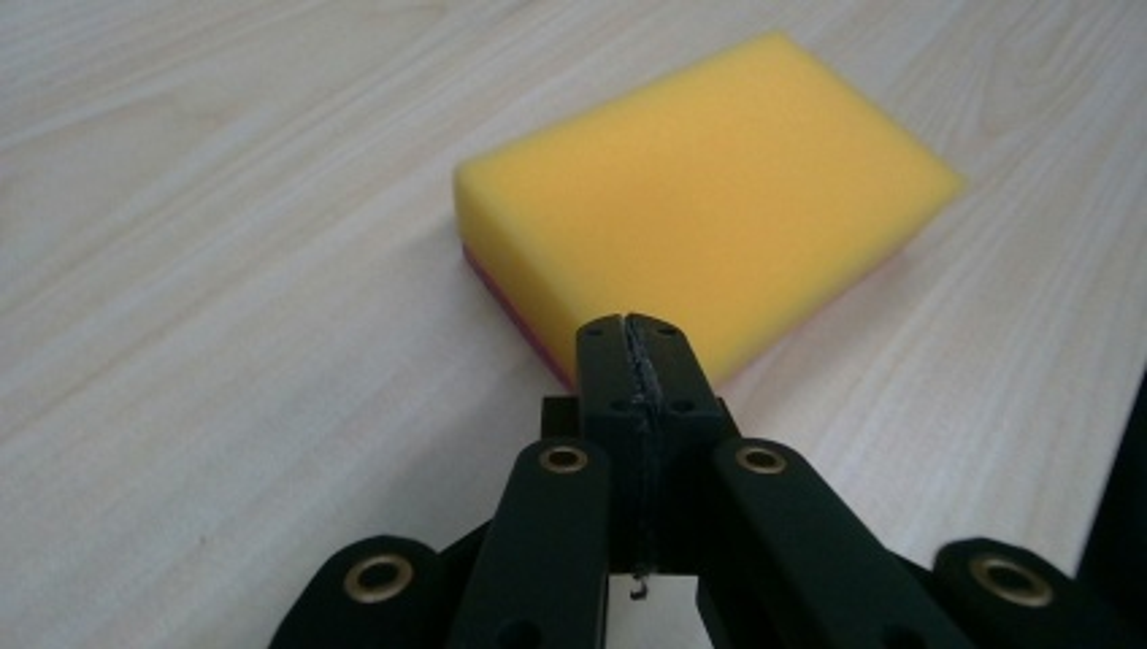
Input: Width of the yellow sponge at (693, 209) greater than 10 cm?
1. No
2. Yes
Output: 1
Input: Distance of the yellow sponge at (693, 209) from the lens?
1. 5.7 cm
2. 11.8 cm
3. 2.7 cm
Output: 2
